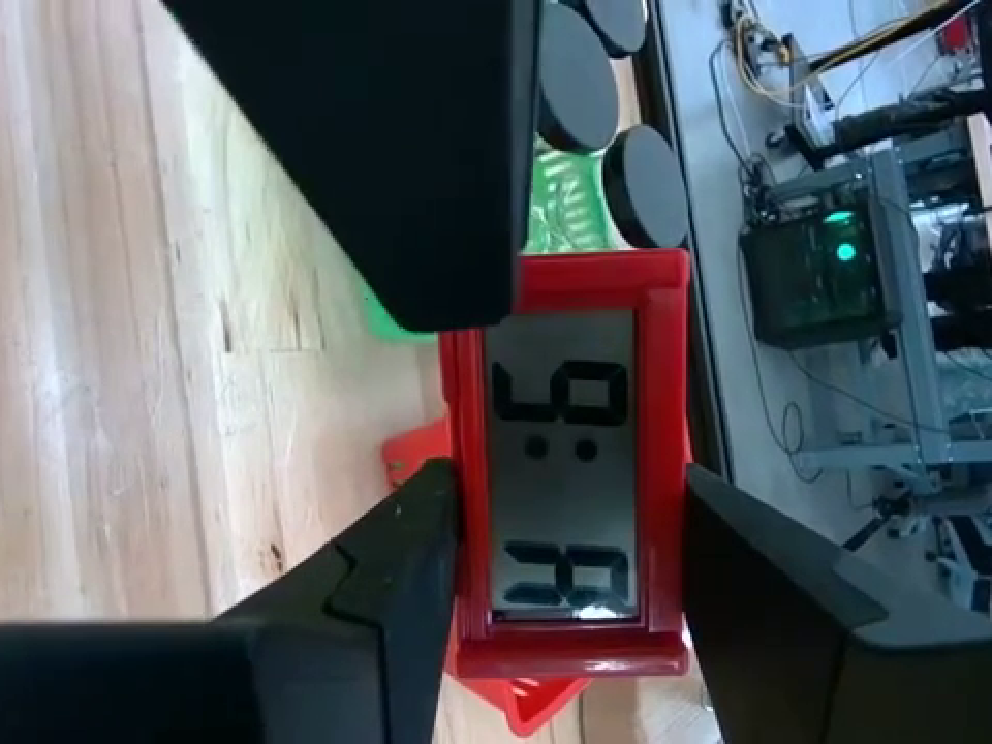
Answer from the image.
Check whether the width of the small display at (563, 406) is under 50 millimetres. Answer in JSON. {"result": true}
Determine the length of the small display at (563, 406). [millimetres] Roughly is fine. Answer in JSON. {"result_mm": 44}
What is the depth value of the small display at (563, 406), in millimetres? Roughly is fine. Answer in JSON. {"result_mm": 94}
